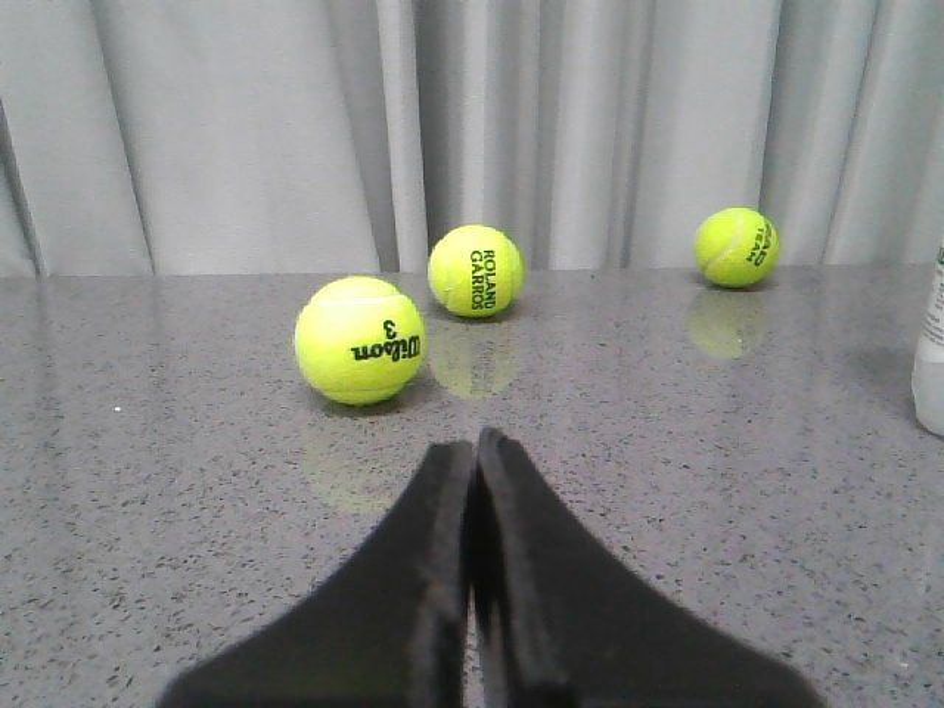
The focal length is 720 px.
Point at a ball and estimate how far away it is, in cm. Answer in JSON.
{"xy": [359, 331], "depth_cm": 35.3}
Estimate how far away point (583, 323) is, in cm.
51.9
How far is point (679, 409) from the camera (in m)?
0.384
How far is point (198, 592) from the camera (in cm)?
25.0
